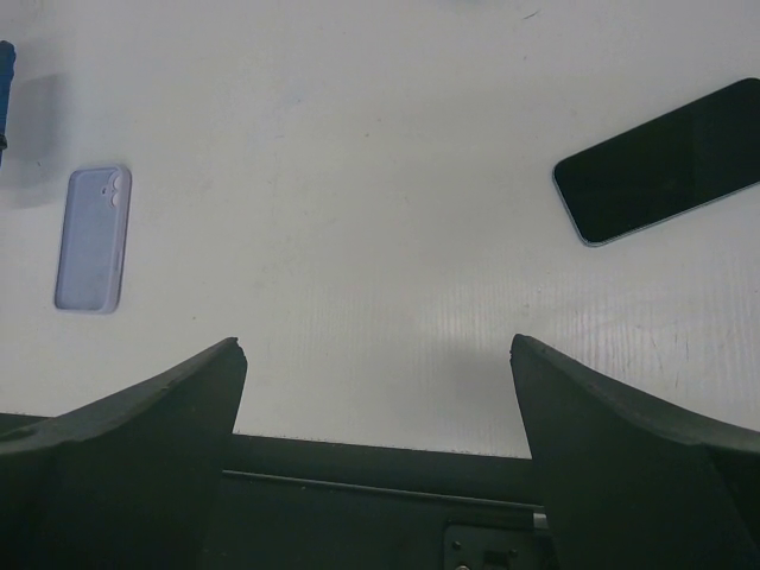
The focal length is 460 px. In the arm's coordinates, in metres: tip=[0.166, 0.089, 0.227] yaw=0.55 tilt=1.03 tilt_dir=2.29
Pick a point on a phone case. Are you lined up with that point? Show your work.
Phone case: at (88, 284)
Where the gripper would land if lowered straight down: (456, 347)
Offset right in the picture ≈ -0.374 m
Offset up in the picture ≈ 0.064 m
Picture right, in the arm's axes = (cos(yaw), sin(yaw)) = (cos(0.55), sin(0.55)) = (0.853, 0.523)
Picture up, in the arm's axes = (-sin(yaw), cos(yaw)) = (-0.523, 0.853)
Move = offset right * picture right + offset up * picture up = -0.374 * (0.853, 0.523) + 0.064 * (-0.523, 0.853) = (-0.352, -0.141) m
Goal = tip + move = (0.166, 0.089) + (-0.352, -0.141) = (-0.186, -0.052) m
Length of the move = sqrt((-0.352)^2 + (-0.141)^2) = 0.379 m
Lined up (within 0.02 m)? 0.379 >= 0.02, so no
